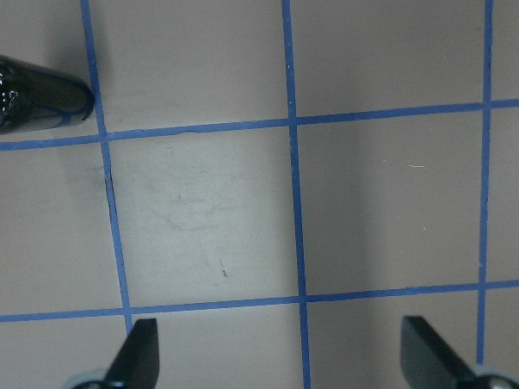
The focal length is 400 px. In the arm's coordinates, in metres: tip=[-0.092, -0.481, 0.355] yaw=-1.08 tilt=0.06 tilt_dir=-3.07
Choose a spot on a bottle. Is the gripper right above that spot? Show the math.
Bottle: at (15, 95)
Where the gripper would land: (262, 183)
Offset right in the image ≈ -0.217 m
Offset up in the image ≈ 0.103 m
Image right, in the arm's axes = (cos(yaw), sin(yaw)) = (cos(-1.08), sin(-1.08)) = (0.471, -0.882)
Image up, in the arm's axes = (-sin(yaw), cos(yaw)) = (0.882, 0.471)
Move = offset right × image right + offset up × image up = -0.217 × (0.471, -0.882) + 0.103 × (0.882, 0.471) = (-0.011, 0.240) m
Target = tip + move = (-0.092, -0.481) + (-0.011, 0.240) = (-0.103, -0.241) m
Length of the move = √((-0.011)² + 0.240²) = 0.240 m
Lined up (within 0.02 m)? 0.240 ≥ 0.02, so no
